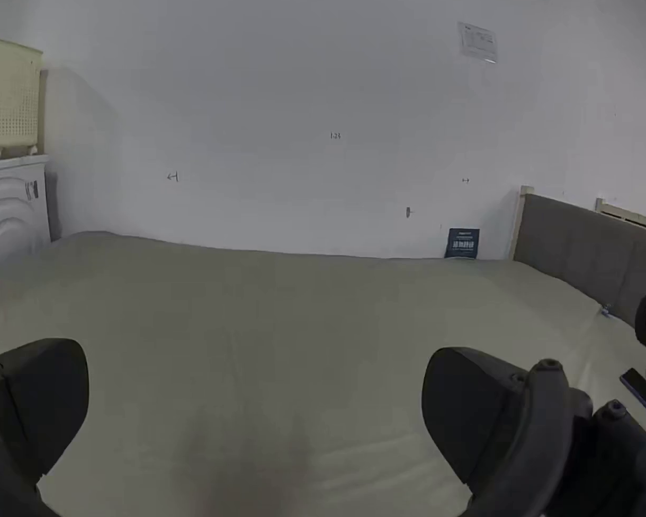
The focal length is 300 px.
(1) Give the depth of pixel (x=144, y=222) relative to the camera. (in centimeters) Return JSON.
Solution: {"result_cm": 109.9}
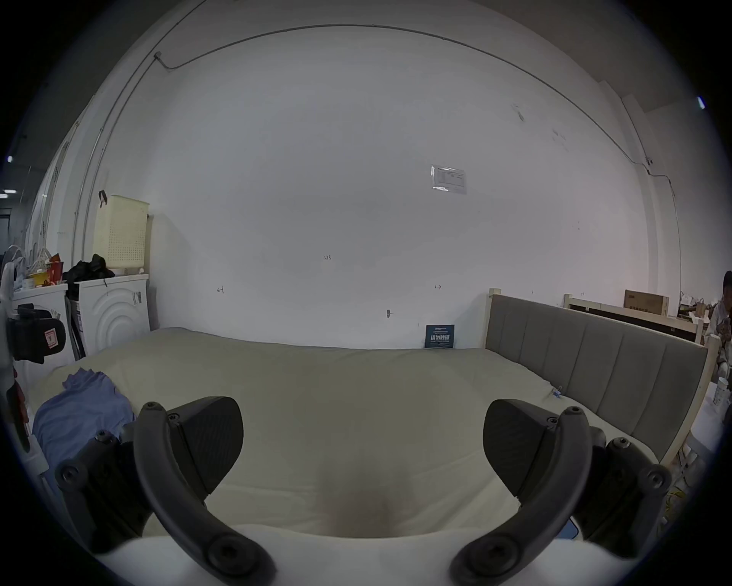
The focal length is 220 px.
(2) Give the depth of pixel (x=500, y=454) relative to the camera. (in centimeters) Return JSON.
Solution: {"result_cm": 6.1}
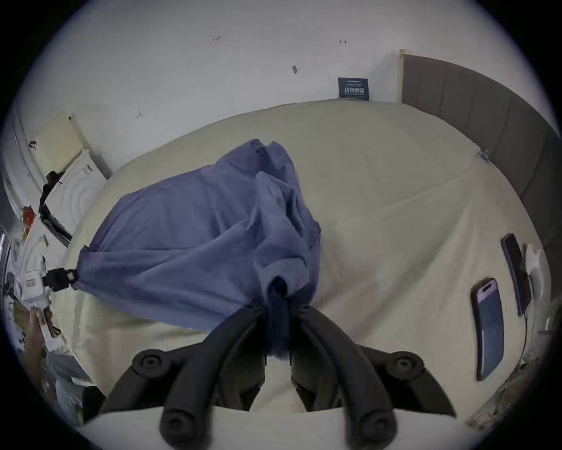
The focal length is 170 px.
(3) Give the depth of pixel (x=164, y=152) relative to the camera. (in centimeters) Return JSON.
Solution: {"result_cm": 62.8}
